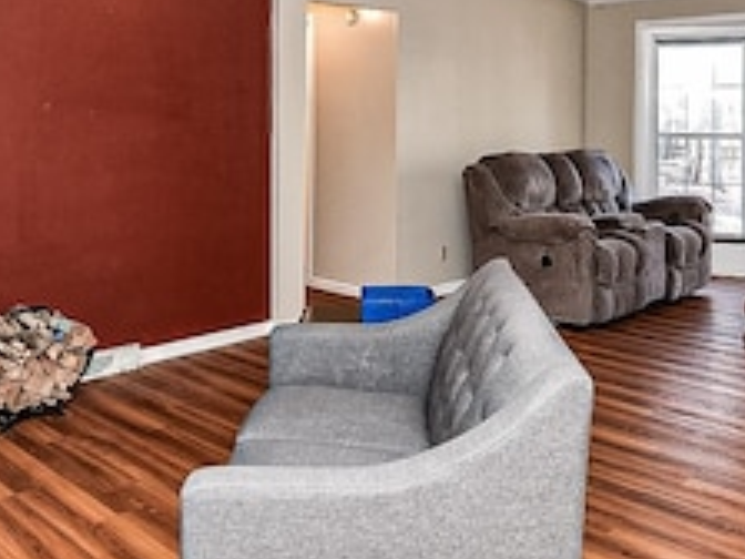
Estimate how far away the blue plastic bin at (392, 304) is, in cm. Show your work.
Edges: (358, 302), (435, 302)
Physical span ≈ 35.9 cm
Apparent span = 435 − 358 = 77 px
Focal length ≈ 970 px
Distance = focal length × physical span / apparent span = 970 × 35.9 / 77 = 452.2 cm
